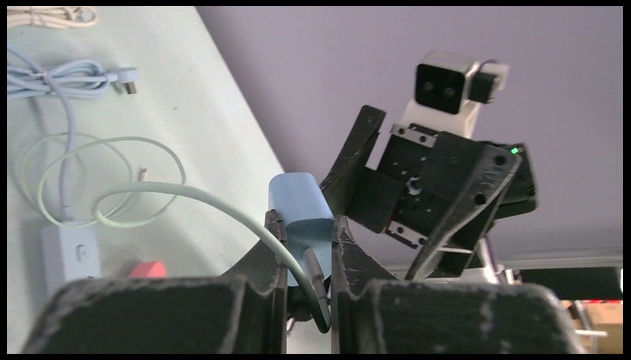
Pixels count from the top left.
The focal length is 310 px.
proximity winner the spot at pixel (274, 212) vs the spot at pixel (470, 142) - The spot at pixel (274, 212).
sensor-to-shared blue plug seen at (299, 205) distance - 14.7 centimetres.
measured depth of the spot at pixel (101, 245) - 39.6 centimetres.
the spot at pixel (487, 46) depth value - 55.1 centimetres.
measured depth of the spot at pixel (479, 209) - 20.7 centimetres.
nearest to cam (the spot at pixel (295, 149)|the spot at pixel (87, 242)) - The spot at pixel (87, 242).
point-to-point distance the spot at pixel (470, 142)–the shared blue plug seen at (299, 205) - 15.9 centimetres.
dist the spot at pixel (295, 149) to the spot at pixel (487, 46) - 46.7 centimetres.
